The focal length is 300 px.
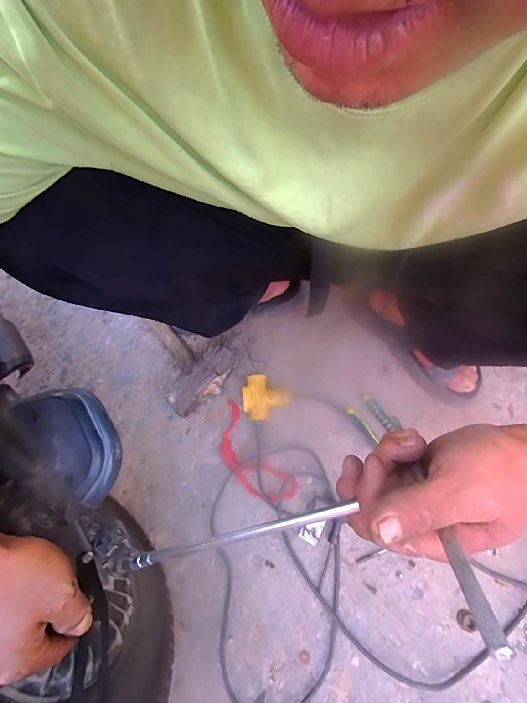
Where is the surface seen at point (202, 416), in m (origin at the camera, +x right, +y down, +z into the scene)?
(-0.115, 0.123, 0.572)

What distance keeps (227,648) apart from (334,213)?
1.951 ft

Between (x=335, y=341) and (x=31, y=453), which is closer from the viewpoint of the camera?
(x=31, y=453)

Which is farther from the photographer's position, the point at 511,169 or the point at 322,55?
the point at 511,169

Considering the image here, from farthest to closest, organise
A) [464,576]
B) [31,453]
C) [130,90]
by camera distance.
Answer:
[31,453] → [130,90] → [464,576]

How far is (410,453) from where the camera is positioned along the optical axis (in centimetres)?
21.7

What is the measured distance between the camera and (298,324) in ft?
2.032

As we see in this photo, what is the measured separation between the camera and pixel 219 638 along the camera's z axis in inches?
17.68

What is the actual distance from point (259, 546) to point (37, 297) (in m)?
0.709

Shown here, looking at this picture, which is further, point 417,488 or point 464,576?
point 417,488

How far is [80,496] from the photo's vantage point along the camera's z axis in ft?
1.041

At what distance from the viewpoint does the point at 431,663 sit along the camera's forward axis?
0.435m

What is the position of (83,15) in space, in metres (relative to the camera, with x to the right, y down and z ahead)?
(-0.085, -0.159, 0.144)

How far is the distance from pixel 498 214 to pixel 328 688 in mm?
617

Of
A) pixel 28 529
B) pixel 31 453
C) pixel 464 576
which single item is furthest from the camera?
pixel 31 453

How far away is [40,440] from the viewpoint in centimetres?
34.0

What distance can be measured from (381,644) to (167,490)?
39.7cm

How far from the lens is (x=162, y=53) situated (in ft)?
0.534

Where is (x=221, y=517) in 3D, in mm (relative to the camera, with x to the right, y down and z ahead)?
(-70, 274, 500)

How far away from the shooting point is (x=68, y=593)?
223mm

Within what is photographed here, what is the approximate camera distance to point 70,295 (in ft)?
0.993

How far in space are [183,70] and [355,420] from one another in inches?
20.49

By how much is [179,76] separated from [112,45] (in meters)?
0.034
